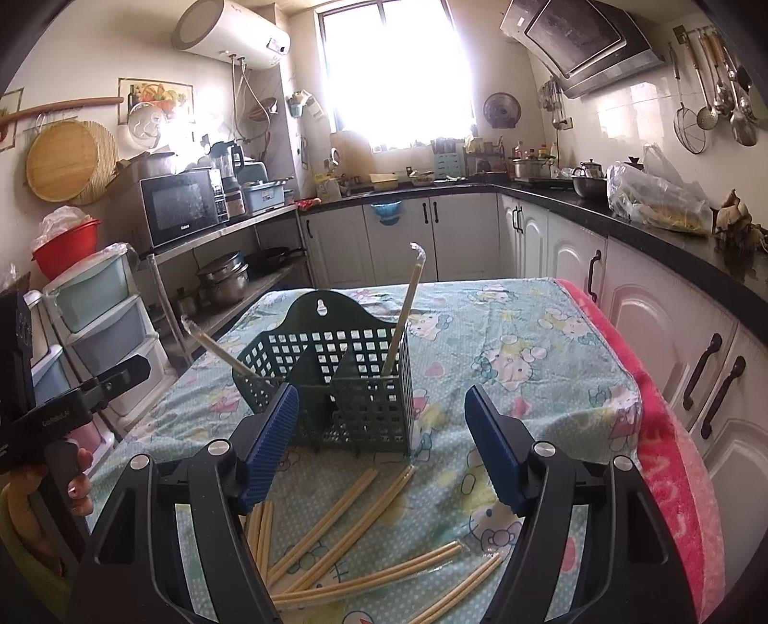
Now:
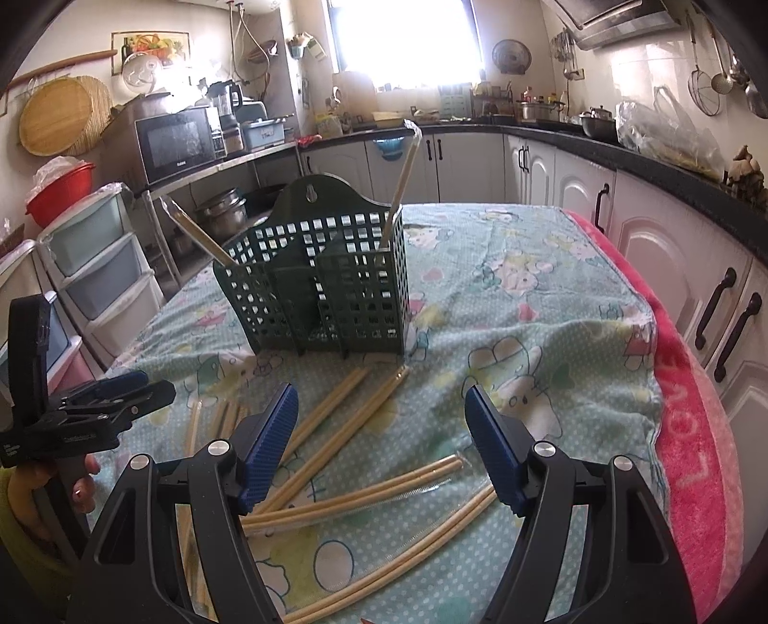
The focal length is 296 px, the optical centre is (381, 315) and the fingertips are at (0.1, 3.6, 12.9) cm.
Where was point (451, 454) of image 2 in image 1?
[452, 541]
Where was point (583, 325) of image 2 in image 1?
[571, 418]
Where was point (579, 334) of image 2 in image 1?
[566, 427]
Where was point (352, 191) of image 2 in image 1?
[360, 308]
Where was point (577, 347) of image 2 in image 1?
[565, 439]
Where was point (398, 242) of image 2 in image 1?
[403, 350]
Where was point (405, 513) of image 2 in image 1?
[416, 589]
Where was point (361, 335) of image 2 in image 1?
[371, 438]
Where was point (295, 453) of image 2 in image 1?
[319, 542]
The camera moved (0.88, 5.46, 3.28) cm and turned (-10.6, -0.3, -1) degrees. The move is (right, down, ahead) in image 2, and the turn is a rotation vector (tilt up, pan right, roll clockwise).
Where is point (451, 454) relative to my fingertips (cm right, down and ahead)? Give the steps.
Same point in image 1: (452, 541)
Lens distortion: too large to triangulate
Estimated depth ≈ 18.8 cm
Right of the camera ≈ 4.9 cm
Down from the camera ≈ 9.8 cm
Offset = (right, down, depth) - fingertips = (4.9, 9.8, 18.8) - (0.1, 3.6, 12.9) = (4.8, 6.2, 5.9) cm
Between the fingers? no
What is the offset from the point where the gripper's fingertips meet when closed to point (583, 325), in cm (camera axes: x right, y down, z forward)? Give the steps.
Same point in image 1: (571, 418)
Lens distortion: too large to triangulate
Estimated depth ≈ 23.0 cm
Right of the camera ≈ 18.9 cm
Down from the camera ≈ 0.9 cm
Offset = (right, down, depth) - fingertips = (18.9, 0.9, 23.0) - (0.1, 3.6, 12.9) = (18.8, -2.7, 10.1) cm
Between the fingers? no
